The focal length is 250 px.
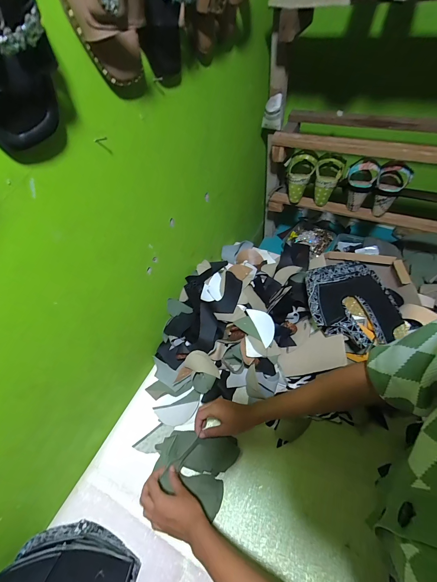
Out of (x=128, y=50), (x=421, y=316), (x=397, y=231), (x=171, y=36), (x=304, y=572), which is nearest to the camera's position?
(x=128, y=50)

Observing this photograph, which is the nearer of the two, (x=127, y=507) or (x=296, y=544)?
(x=296, y=544)

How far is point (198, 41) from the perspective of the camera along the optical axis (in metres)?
0.434

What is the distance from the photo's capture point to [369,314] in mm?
587

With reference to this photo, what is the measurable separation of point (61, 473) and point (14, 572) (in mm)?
131

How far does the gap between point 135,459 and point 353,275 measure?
0.663 metres

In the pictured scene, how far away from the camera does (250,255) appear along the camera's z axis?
802 millimetres

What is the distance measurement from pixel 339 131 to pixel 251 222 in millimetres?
429

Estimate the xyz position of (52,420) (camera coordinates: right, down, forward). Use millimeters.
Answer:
(-296, 230, 449)

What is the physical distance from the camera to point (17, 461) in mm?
407

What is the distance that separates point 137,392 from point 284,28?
0.917 m

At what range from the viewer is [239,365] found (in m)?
0.663

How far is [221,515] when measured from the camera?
0.494 metres

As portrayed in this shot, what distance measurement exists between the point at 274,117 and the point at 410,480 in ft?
2.764

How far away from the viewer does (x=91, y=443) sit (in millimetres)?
543

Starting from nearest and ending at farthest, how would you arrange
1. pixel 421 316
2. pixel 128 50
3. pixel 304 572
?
pixel 128 50 < pixel 304 572 < pixel 421 316

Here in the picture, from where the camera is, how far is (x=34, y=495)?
447mm

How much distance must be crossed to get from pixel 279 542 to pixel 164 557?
0.215m

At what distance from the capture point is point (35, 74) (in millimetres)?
236

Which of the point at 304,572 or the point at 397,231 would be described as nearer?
the point at 304,572

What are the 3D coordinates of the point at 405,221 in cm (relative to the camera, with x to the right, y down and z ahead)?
(56.8, -21.3, 76.9)

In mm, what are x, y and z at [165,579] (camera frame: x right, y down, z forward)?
(-94, 517, 452)

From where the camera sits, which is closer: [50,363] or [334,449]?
[50,363]
